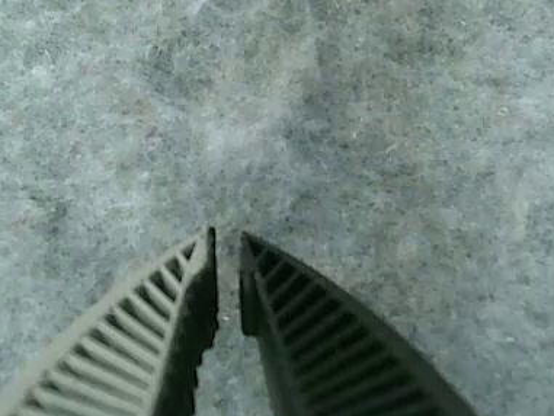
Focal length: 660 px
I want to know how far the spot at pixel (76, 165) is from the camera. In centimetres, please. Approximately 14.5 cm.
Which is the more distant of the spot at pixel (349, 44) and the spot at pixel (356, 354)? The spot at pixel (349, 44).
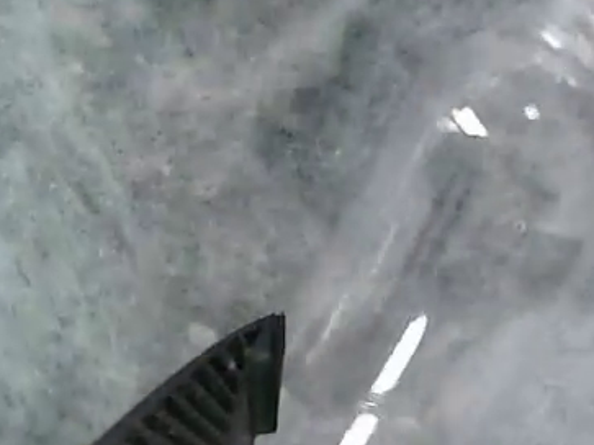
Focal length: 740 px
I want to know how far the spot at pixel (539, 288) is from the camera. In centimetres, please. Approximately 15.4 cm.
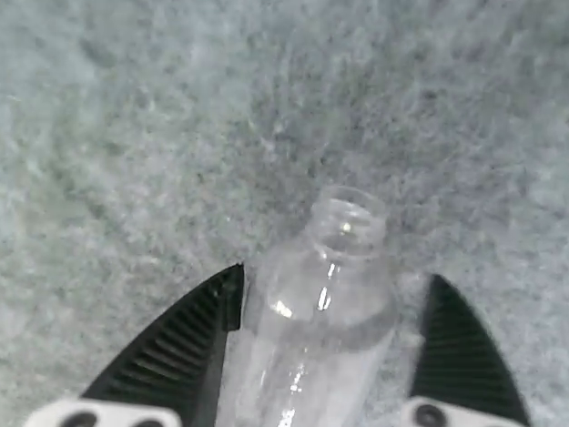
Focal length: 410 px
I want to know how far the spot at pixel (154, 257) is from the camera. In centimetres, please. Approximately 13.8 cm.
